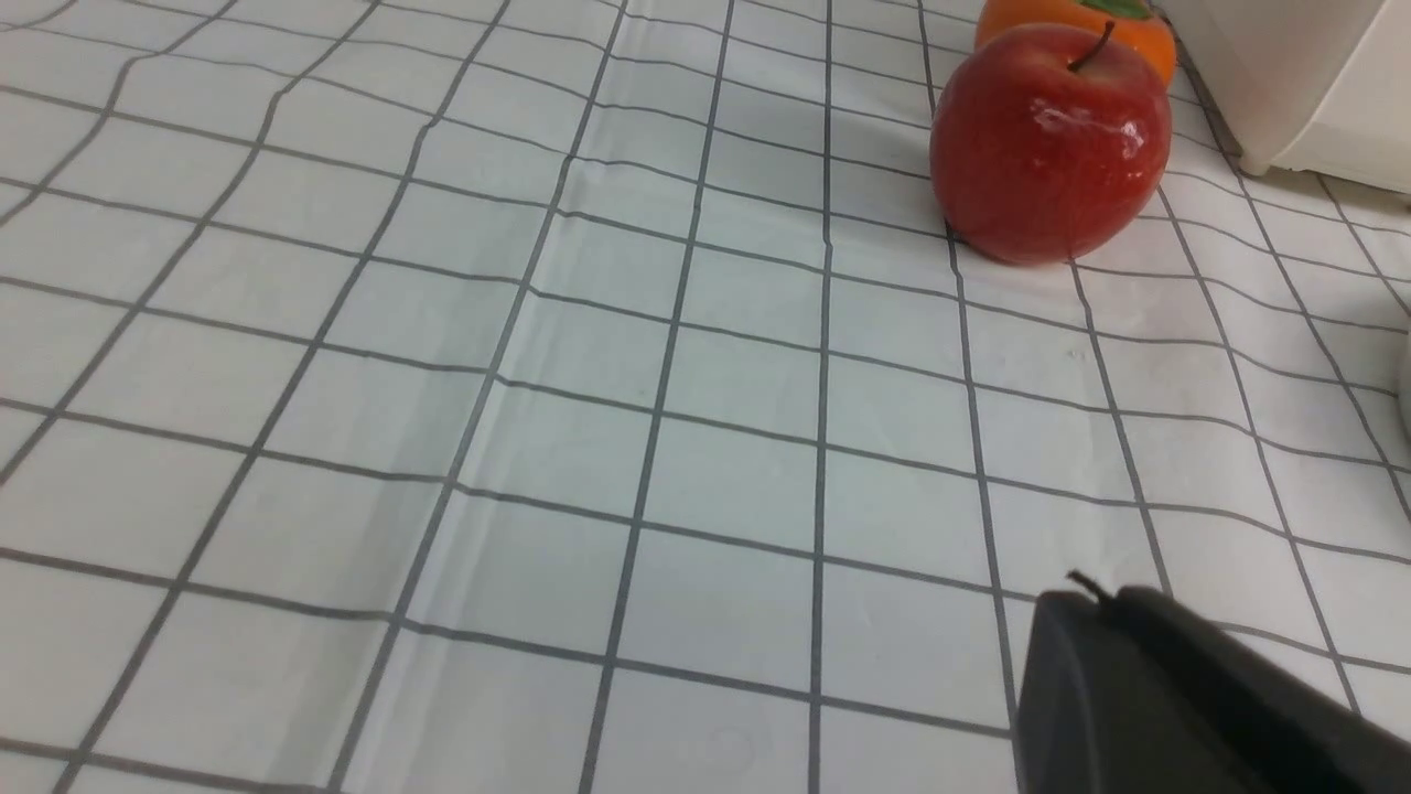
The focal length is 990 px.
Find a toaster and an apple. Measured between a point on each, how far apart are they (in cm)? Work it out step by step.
Toaster: at (1312, 88), depth ≈ 39.5 cm
Apple: at (1047, 145), depth ≈ 29.3 cm
Gap in the image plane ≈ 14.8 cm
Depth gap = 39.5 - 29.3 = 10.2 cm
Distance = √(gap in the image plane² + depth gap²) = √(14.8² + 10.2²) = 18.0 cm
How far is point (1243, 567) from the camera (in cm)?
26.9
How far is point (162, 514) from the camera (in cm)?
21.3
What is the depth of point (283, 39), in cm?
34.9
